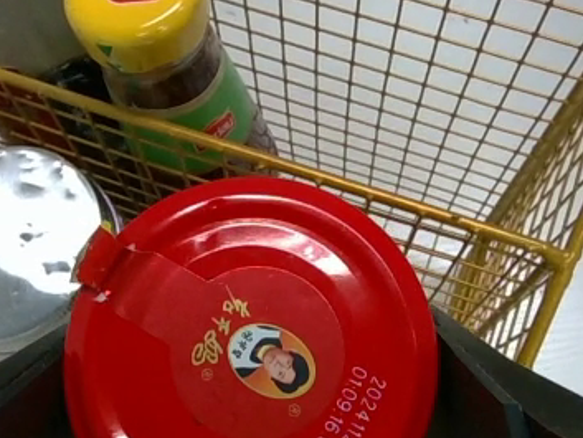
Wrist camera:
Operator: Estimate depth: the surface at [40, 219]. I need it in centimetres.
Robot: About 17.6 centimetres
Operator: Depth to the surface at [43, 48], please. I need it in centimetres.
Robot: About 19.4 centimetres
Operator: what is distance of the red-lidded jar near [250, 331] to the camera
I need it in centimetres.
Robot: About 11.1 centimetres
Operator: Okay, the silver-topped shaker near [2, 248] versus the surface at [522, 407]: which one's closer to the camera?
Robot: The surface at [522, 407]
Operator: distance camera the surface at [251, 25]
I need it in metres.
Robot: About 0.425 metres
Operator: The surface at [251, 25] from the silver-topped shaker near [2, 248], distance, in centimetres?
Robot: About 28.9 centimetres
